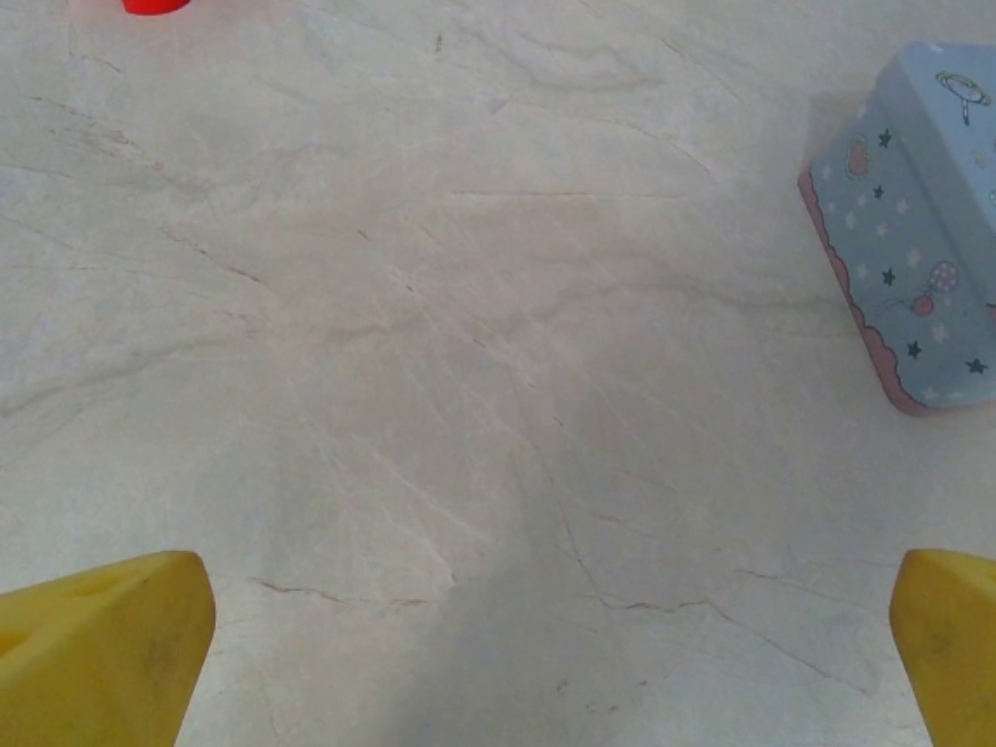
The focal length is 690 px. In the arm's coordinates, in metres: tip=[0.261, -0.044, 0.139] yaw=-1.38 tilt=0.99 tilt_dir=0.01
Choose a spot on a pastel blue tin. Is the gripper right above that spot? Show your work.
Pastel blue tin: at (974, 244)
Where the gripper would land: (442, 657)
Gap right in the picture ~ 0.163 m
Gap up in the picture ~ 0.123 m
Picture right, in the arm's axes = (cos(yaw), sin(yaw)) = (cos(-1.38), sin(-1.38)) = (0.190, -0.982)
Picture up, in the arm's axes = (-sin(yaw), cos(yaw)) = (0.982, 0.190)
Move = gap right * picture right + gap up * picture up = 0.163 * (0.190, -0.982) + 0.123 * (0.982, 0.190) = (0.152, -0.137) m
Target = tip + move = (0.261, -0.044) + (0.152, -0.137) = (0.413, -0.181) m
Length of the move = sqrt(0.152**2 + (-0.137)**2) = 0.205 m
Lined up (within 0.02 m)? 0.205 >= 0.02, so no
